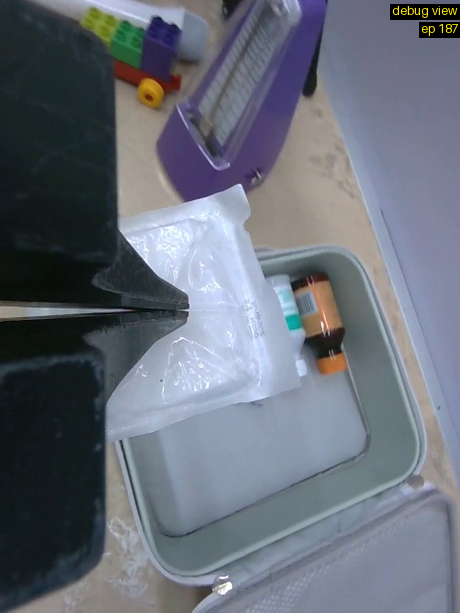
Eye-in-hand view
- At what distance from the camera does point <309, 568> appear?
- 0.275 metres.
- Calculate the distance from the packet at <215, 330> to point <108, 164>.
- 0.145 metres.
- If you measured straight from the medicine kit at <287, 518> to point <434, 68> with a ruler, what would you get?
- 0.461 metres.
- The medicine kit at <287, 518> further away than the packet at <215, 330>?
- Yes.
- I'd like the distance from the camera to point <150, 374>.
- 0.169 metres.
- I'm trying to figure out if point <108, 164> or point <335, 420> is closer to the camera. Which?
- Point <108, 164>.
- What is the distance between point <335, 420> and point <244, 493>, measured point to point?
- 0.122 metres.
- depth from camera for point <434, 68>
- 0.384 metres.
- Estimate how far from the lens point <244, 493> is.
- 0.358 metres.
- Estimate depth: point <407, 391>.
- 0.345 metres.
